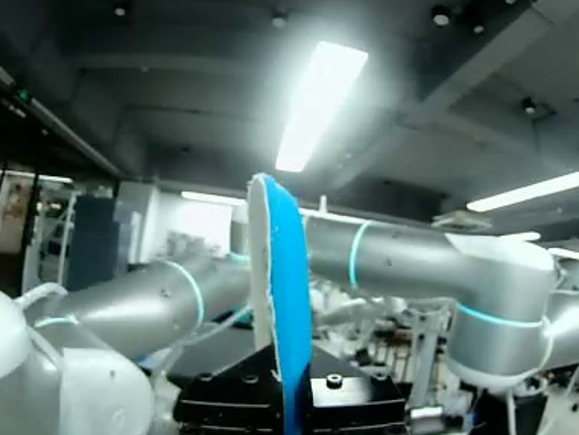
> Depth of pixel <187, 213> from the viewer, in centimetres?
534 centimetres
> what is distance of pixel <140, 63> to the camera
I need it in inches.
103 inches
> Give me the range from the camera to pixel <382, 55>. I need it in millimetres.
2500 millimetres
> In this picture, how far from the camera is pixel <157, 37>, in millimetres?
2519 millimetres
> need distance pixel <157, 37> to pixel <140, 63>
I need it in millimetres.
301 millimetres
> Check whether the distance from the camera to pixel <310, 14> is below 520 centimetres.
yes
